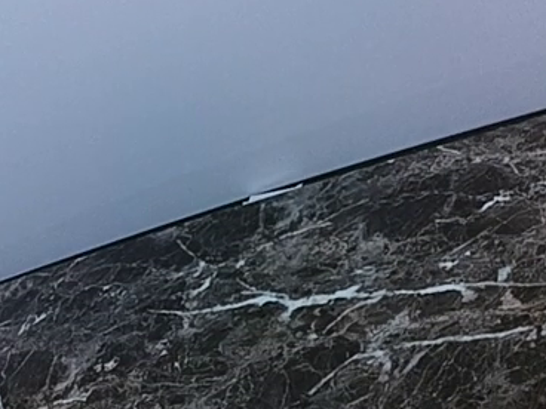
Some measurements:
Distance of the surface at (x=261, y=268) from the lens in m?
0.422 m
What is the distance between the camera and the surface at (x=389, y=264) in m?
0.366 m
In the actual world, the surface at (x=175, y=76) is how far from the surface at (x=174, y=140) in m?
0.071 m
